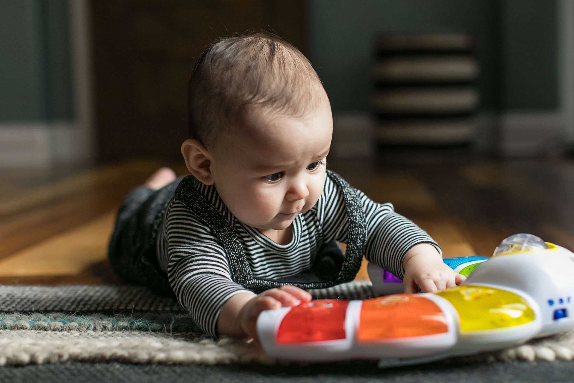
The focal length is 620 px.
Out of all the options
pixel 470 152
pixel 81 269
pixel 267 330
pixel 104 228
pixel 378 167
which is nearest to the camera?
pixel 267 330

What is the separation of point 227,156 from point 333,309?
190mm

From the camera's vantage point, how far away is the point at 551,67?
8.50ft

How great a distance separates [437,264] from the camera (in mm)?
633

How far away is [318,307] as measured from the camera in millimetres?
488

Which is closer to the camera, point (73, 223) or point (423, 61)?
point (73, 223)

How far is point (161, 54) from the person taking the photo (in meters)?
2.83

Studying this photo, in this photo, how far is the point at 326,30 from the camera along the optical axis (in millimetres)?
2693

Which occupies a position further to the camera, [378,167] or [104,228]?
[378,167]

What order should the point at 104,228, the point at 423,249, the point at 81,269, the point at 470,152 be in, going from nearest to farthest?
the point at 423,249 < the point at 81,269 < the point at 104,228 < the point at 470,152

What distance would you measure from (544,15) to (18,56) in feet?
7.34

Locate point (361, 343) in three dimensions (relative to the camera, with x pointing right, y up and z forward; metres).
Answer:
(0.05, -0.11, 0.45)

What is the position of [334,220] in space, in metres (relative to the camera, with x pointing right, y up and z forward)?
(0.06, -0.03, 0.73)

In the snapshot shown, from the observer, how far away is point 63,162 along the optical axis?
2732 millimetres

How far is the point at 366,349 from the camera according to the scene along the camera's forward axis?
455 mm

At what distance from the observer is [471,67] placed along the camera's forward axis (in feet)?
8.09

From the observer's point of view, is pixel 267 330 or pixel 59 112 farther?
pixel 59 112

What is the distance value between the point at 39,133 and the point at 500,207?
2101mm

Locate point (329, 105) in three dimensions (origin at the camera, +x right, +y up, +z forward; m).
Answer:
(0.04, 0.08, 0.60)

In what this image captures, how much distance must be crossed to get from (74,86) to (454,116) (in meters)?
1.73

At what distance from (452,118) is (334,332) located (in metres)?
2.15

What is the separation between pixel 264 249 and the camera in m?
0.68

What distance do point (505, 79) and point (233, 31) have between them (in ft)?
3.82
